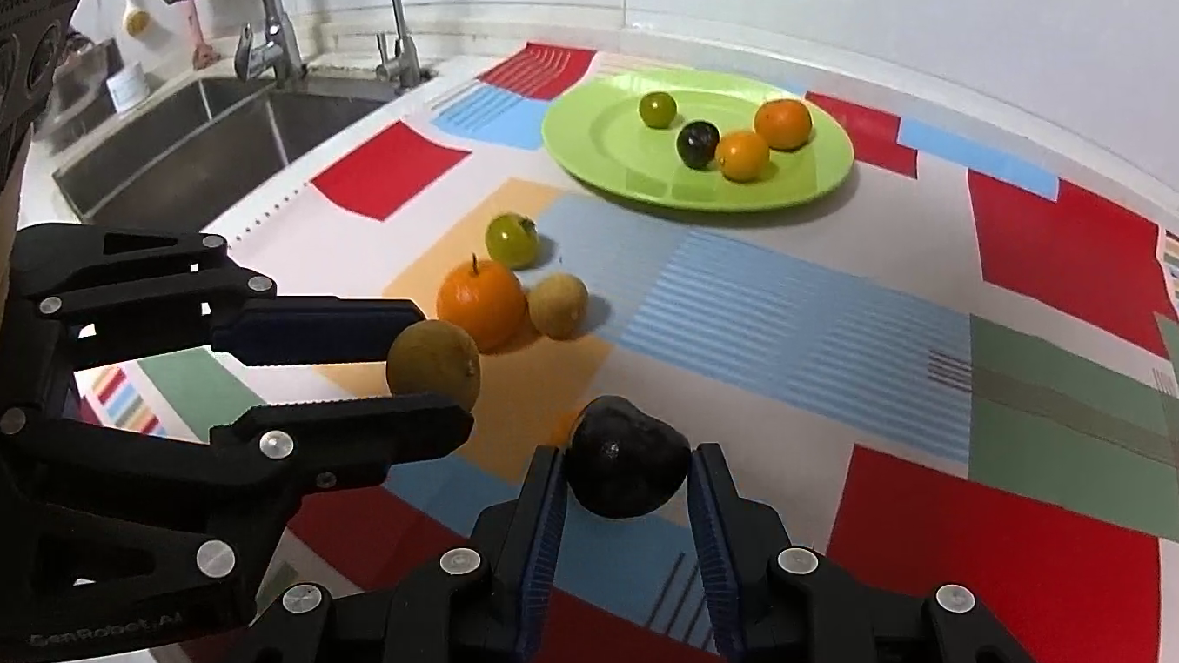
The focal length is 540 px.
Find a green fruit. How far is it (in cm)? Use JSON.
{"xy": [514, 245], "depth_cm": 26.1}
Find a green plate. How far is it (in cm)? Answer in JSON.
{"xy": [597, 135], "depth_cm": 36.5}
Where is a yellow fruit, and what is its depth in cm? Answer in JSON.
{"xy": [432, 355], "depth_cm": 12.1}
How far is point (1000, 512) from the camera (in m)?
0.17
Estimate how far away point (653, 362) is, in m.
0.23
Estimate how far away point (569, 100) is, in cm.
38.7
